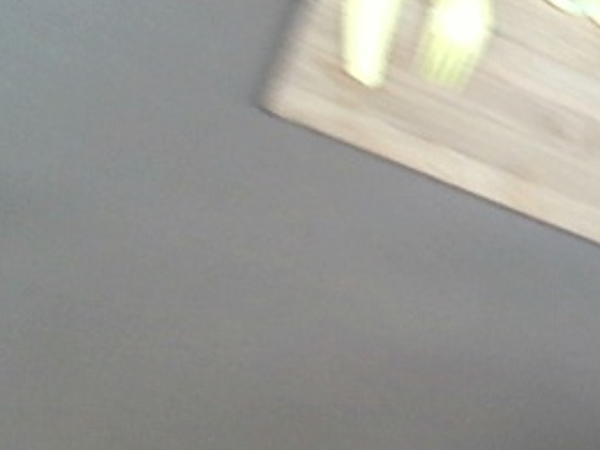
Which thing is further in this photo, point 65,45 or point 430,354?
point 430,354

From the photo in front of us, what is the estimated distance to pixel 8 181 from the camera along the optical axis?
0.493 m

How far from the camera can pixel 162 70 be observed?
1.601ft

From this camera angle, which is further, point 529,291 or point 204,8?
point 529,291

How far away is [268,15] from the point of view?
0.486 m

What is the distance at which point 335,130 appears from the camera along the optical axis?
48.6 cm

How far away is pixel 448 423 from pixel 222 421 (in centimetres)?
13.0

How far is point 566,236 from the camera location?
1.679 feet

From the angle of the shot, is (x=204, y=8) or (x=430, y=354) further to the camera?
(x=430, y=354)

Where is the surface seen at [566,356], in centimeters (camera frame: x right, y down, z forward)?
(16.1, 8.0, 52.4)

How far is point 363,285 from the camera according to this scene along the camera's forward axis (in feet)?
1.674

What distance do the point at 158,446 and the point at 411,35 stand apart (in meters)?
0.265

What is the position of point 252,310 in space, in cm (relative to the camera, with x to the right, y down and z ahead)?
(-2.4, 4.7, 51.0)

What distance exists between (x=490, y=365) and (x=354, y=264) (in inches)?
4.05

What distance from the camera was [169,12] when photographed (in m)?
0.484

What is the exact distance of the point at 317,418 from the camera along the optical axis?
0.521 metres

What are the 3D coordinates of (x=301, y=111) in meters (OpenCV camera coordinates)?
(0.002, -0.060, 0.484)

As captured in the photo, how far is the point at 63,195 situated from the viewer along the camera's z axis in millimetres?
495

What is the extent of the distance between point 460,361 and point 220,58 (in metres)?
0.217

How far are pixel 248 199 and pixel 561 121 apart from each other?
18.0 centimetres

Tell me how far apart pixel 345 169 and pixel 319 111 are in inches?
1.44
